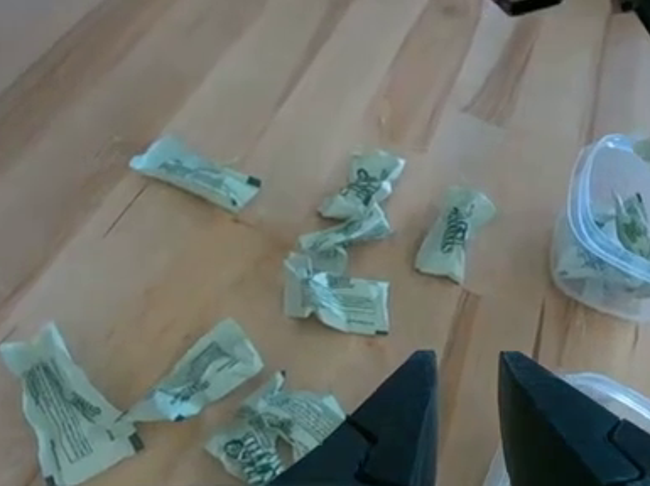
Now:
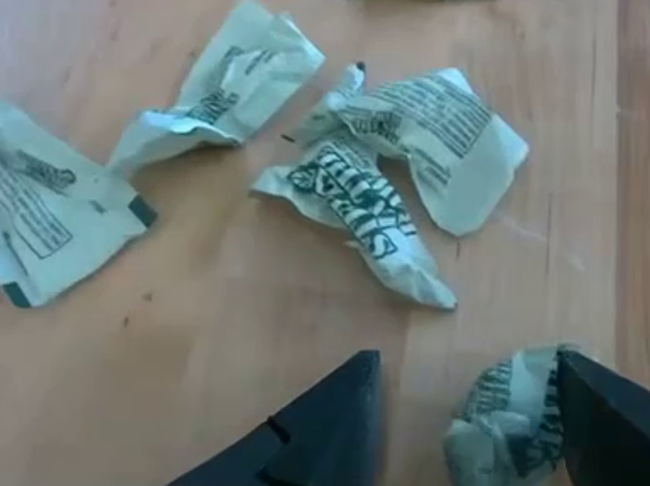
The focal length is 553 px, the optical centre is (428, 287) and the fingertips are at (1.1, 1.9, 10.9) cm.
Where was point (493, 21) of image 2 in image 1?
[370, 349]
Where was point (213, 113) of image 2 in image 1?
[192, 392]
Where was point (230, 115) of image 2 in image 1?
[202, 393]
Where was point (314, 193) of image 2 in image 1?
[236, 459]
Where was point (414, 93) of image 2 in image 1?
[305, 411]
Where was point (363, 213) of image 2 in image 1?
[259, 479]
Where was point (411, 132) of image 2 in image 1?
[298, 431]
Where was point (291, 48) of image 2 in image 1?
[246, 360]
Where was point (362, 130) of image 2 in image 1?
[271, 425]
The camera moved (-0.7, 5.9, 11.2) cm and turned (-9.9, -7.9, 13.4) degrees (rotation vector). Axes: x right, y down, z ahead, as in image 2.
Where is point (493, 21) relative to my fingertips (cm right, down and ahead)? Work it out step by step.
Match in image 1: (370, 349)
Lens distortion: small
Corrected for the turn = (370, 349) rotated by (9.9, 7.9, -13.4) degrees = (451, 257)
Parallax in y = 257 − 21 = 236 px
Pixels from centre = 257 − 287 = -30 px
Depth = (focal length × move down − pixels from centre × move ahead) / parallax = (553 × 5.9 − (-30) × 11.2) / 236 = (3262.7 − (-336)) / 236 = 3598.7 / 236 = 15.2 cm
Right of the camera = (x − centre x) × depth / focal length = (493 − 428) × 15.2 / 553 = 1.8 cm
Down from the camera = (y − centre y) × depth / focal length = (21 − 287) × 15.2 / 553 = -7.3 cm
Offset = (right, down, depth) − fingertips = (1.8, -7.3, 15.2) − (1.1, 1.9, 10.9) = (0.7, -9.2, 4.3) cm
Would the fingertips close on that exact spot? no
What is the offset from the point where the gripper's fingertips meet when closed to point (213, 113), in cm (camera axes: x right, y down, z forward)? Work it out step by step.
Match in image 1: (192, 392)
Lens distortion: small
Corrected for the turn = (192, 392) rotated by (9.9, 7.9, -13.4) degrees = (299, 333)
Parallax in y = 333 − 113 = 220 px
Pixels from centre = 333 − 287 = 46 px
Depth = (focal length × move down − pixels from centre × move ahead) / parallax = (553 × 5.9 − 46 × 11.2) / 220 = (3262.7 − 515.2) / 220 = 2747.5 / 220 = 12.5 cm
Right of the camera = (x − centre x) × depth / focal length = (213 − 428) × 12.5 / 553 = -4.9 cm
Down from the camera = (y − centre y) × depth / focal length = (113 − 287) × 12.5 / 553 = -3.9 cm
Offset = (right, down, depth) − fingertips = (-4.9, -3.9, 12.5) − (1.1, 1.9, 10.9) = (-6.0, -5.8, 1.6) cm
Would the fingertips close on that exact spot? no
